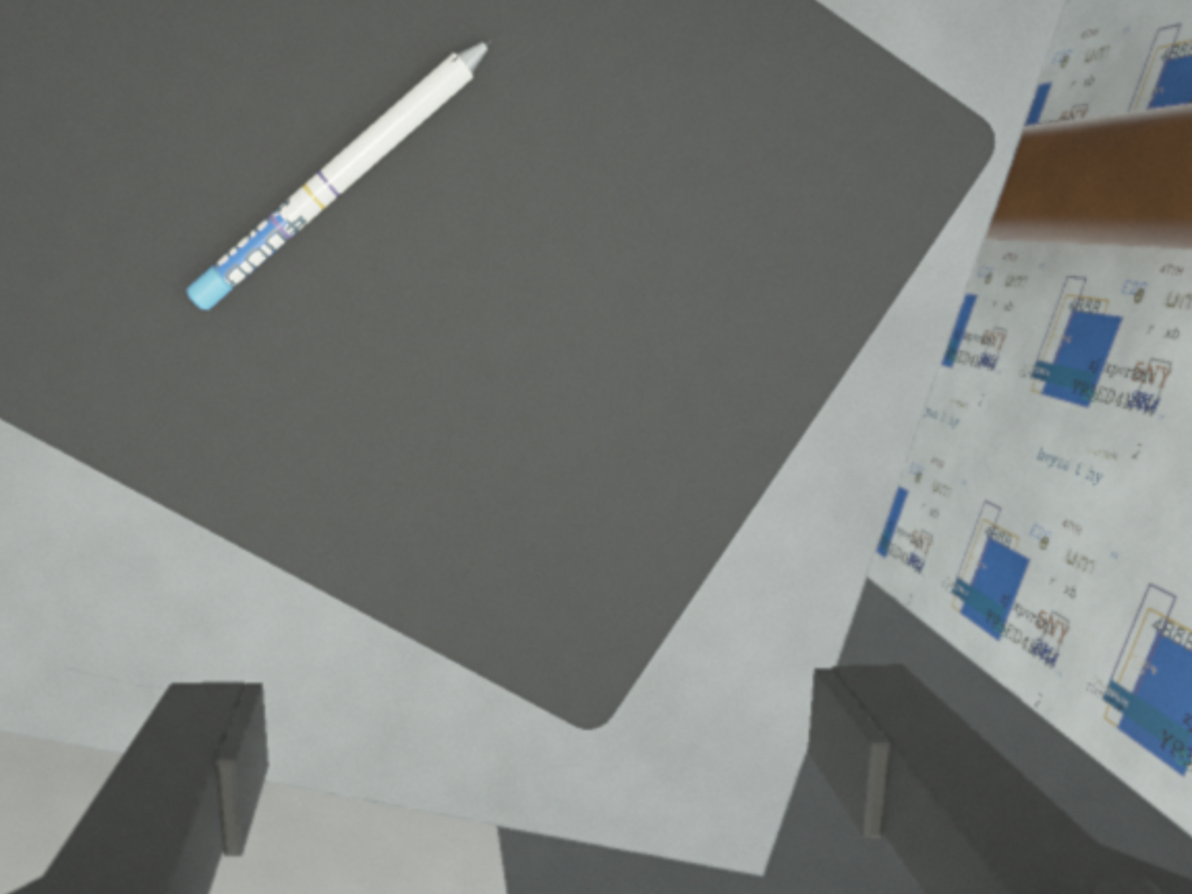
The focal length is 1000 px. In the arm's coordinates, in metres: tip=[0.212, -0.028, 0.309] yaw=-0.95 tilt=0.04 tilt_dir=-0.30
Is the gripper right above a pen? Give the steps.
Pen: at (336, 175)
Where the gripper would land: (453, 382)
Offset right in the picture ≈ -0.035 m
Offset up in the picture ≈ 0.067 m
Picture right, in the arm's axes = (cos(yaw), sin(yaw)) = (cos(-0.95), sin(-0.95)) = (0.582, -0.813)
Picture up, in the arm's axes = (-sin(yaw), cos(yaw)) = (0.813, 0.582)
Move = offset right · picture right + offset up · picture up = -0.035 · (0.582, -0.813) + 0.067 · (0.813, 0.582) = (0.034, 0.067) m
Goal = tip + move = (0.212, -0.028) + (0.034, 0.067) = (0.246, 0.039) m
Length of the move = √(0.034² + 0.067²) = 0.075 m
Lined up (within 0.02 m)? 0.075 ≥ 0.02, so no
